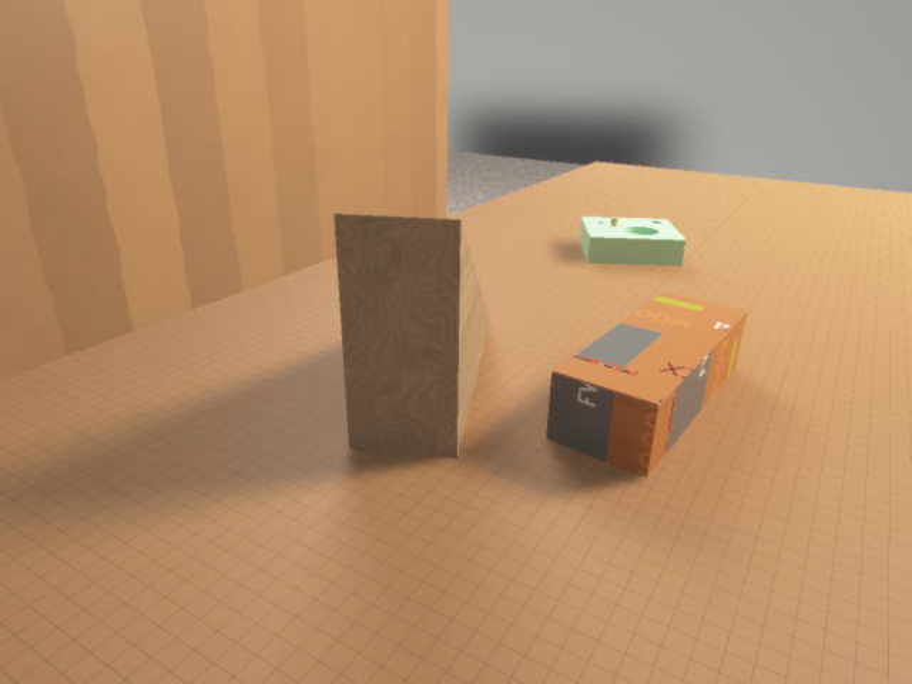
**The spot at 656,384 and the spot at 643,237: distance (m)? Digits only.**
0.313

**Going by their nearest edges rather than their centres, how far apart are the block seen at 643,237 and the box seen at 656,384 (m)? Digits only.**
0.178

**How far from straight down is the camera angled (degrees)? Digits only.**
66

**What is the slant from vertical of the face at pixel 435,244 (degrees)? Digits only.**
0

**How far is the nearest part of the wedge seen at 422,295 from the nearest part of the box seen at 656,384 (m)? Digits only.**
0.041

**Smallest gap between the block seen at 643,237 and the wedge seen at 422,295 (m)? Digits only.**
0.167

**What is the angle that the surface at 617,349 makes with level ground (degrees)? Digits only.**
0

